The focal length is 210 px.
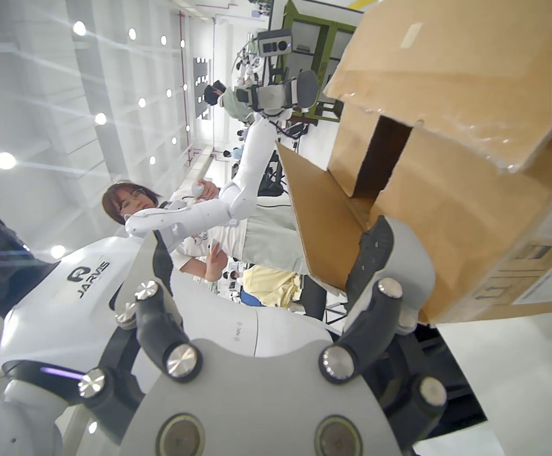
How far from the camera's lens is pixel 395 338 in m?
0.076

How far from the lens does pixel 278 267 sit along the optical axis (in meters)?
0.978

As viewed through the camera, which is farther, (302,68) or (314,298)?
(302,68)

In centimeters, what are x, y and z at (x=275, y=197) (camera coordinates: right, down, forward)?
(2.5, -10.4, 96.1)

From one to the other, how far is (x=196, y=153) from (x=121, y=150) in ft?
7.589

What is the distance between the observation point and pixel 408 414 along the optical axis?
0.050 m

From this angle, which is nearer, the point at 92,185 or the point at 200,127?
the point at 92,185

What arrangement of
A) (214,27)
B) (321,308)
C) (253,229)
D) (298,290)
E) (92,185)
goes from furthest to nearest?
(214,27) > (92,185) > (298,290) > (321,308) > (253,229)

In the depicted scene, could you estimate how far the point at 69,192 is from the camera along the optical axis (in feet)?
12.022

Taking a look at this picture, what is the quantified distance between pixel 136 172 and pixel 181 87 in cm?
298.2

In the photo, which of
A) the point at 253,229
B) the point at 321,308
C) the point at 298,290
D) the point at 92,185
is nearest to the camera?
the point at 253,229

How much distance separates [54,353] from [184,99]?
24.165 ft

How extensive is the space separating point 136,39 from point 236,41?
102.85 inches

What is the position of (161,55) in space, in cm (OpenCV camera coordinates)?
(-272.7, -414.4, 491.4)

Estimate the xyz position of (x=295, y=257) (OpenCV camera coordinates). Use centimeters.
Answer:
(11.2, 16.8, 93.8)

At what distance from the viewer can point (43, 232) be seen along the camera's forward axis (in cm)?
327.8

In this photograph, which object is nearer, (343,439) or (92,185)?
(343,439)

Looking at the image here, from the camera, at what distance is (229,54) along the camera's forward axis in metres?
5.659

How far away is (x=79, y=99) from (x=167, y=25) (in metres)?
3.162

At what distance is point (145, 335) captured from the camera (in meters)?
0.064

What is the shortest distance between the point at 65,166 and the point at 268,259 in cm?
463.4

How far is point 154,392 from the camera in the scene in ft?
0.164

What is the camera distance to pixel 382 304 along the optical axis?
6.9 cm
